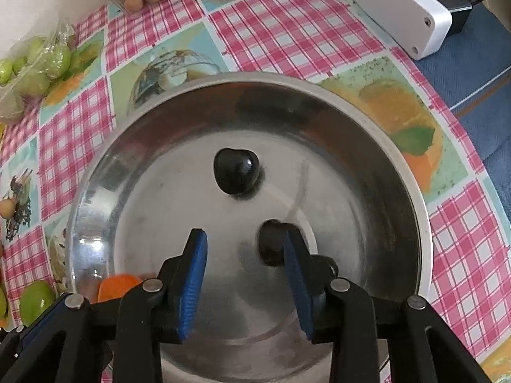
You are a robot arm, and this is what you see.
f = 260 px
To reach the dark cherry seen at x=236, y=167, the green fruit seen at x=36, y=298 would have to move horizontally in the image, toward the right.
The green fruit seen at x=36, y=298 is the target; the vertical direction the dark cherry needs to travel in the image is down.
